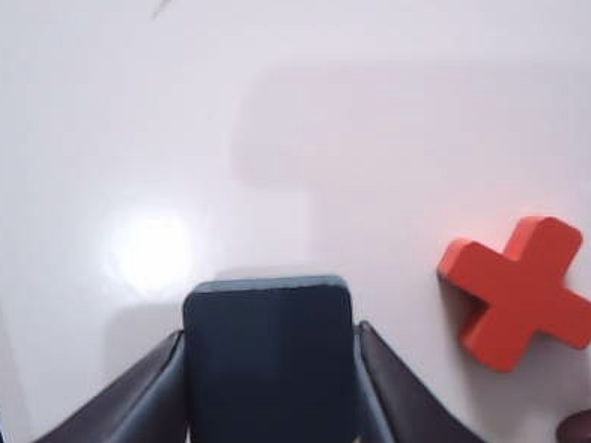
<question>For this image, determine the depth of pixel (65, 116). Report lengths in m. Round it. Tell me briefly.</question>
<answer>Relative to the camera, pixel (65, 116) sits at a depth of 0.16 m.</answer>
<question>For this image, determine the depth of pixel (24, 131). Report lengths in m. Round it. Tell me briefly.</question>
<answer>Relative to the camera, pixel (24, 131) sits at a depth of 0.16 m.</answer>
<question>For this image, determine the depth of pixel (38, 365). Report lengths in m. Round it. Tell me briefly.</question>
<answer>Relative to the camera, pixel (38, 365) sits at a depth of 0.16 m.</answer>
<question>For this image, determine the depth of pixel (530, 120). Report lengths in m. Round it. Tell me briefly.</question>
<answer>Relative to the camera, pixel (530, 120) sits at a depth of 0.16 m.</answer>
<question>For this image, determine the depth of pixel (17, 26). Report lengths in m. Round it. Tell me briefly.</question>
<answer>Relative to the camera, pixel (17, 26) sits at a depth of 0.16 m.</answer>
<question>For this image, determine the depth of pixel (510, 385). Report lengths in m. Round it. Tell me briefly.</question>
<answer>Relative to the camera, pixel (510, 385) sits at a depth of 0.16 m.</answer>
